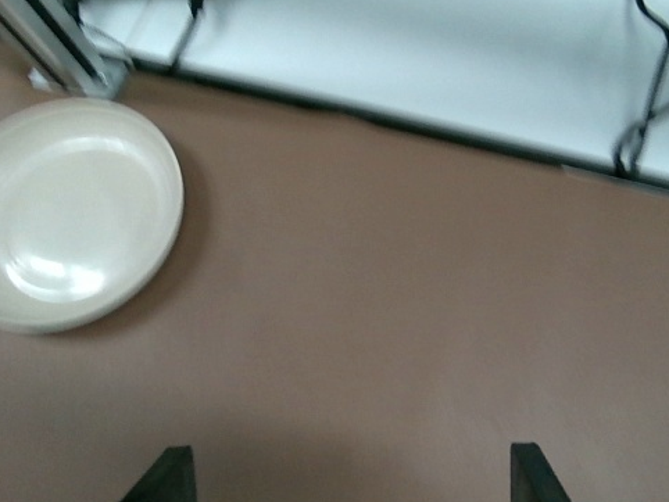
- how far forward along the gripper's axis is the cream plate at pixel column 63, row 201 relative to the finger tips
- 30.1 centimetres forward.
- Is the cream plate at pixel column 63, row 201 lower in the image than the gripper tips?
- No.
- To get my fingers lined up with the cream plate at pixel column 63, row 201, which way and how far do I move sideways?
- 26.3 centimetres to the left or so.
